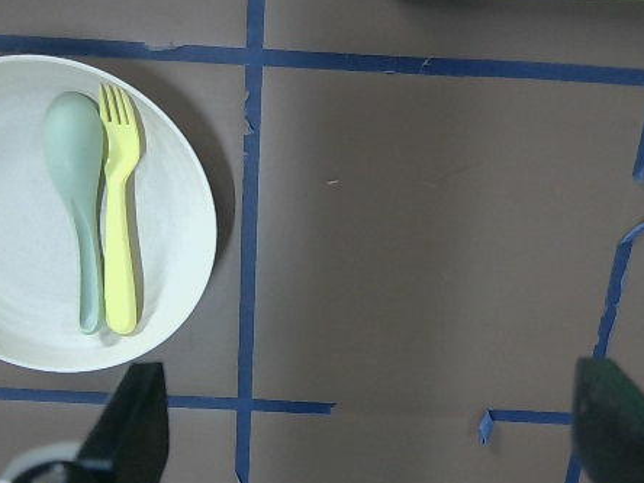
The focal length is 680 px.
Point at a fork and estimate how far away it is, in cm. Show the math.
Location: (119, 119)
Endpoints: (118, 87), (125, 332)
Span in the image = sqrt((125 - 118)**2 + (332 - 87)**2) = 245 px
Actual span ~ 15.5 cm
Depth = focal length * actual span / span in the image = 680 * 15.5 / 245 = 43.0 cm
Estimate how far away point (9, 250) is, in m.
0.438
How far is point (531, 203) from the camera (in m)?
0.426
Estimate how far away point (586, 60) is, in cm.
39.8
